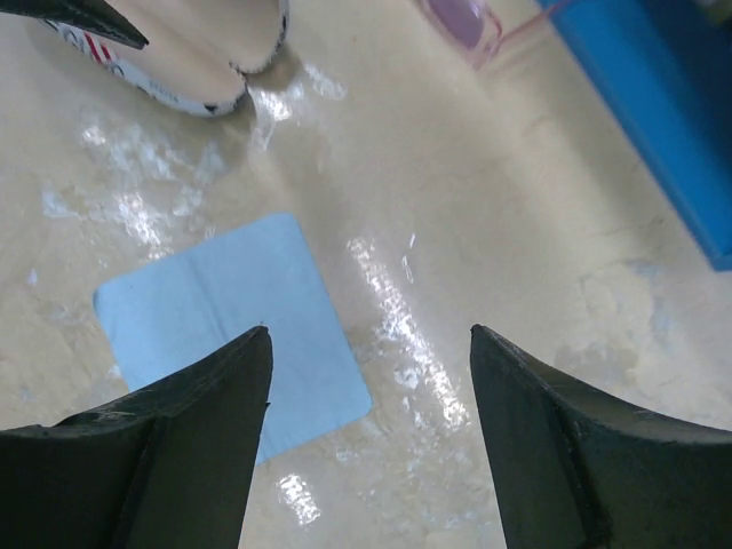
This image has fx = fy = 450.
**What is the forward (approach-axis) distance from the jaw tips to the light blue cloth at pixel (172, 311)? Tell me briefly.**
The light blue cloth is 82 mm ahead.

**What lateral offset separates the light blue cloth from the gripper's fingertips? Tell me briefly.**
125 mm left.

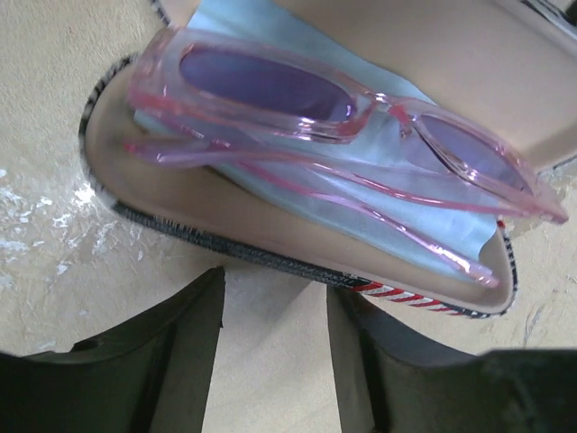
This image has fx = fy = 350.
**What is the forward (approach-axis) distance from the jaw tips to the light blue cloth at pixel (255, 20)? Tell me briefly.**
The light blue cloth is 45 mm ahead.

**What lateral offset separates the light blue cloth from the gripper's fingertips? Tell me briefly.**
4 mm left.

